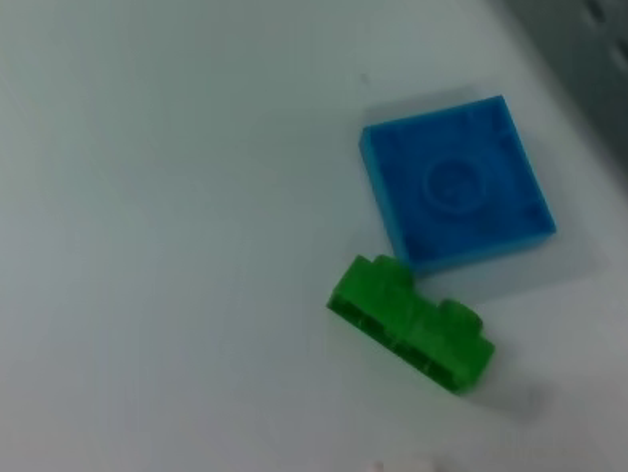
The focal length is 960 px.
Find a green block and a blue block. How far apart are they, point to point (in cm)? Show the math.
Green block: pixel (437, 338), depth ≈ 19.0 cm
Blue block: pixel (457, 194), depth ≈ 20.9 cm
Gap in the image plane ≈ 2.8 cm
Depth gap = 20.9 − 19.0 = 1.9 cm
Distance = √(gap in the image plane² + depth gap²) = √(2.8² + 1.9²) = 3.4 cm
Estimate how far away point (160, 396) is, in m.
0.204
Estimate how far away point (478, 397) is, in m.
0.202
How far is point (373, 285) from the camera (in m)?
0.196
